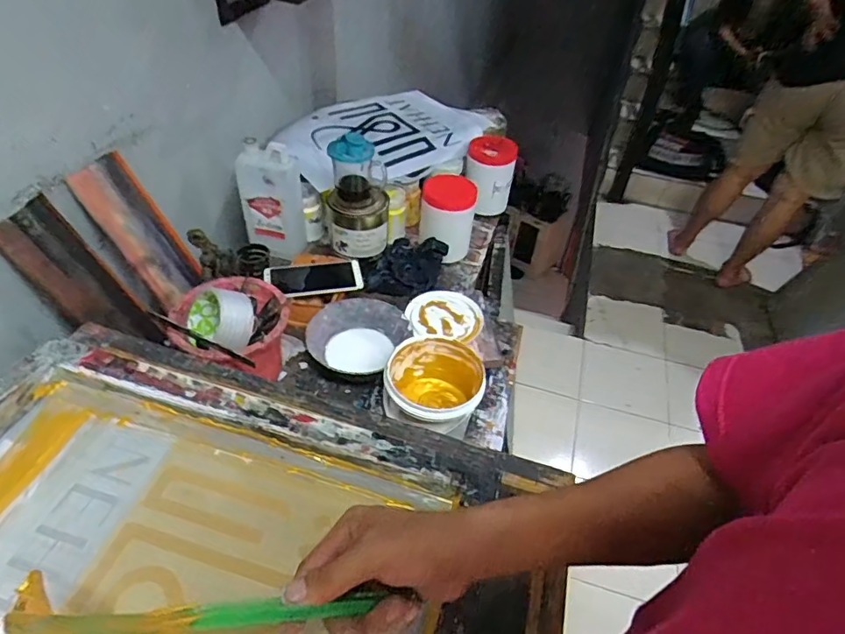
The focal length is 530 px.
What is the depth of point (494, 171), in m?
1.102
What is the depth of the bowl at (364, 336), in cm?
83.1
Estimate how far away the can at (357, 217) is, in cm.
96.2
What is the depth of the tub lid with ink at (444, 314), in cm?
89.5
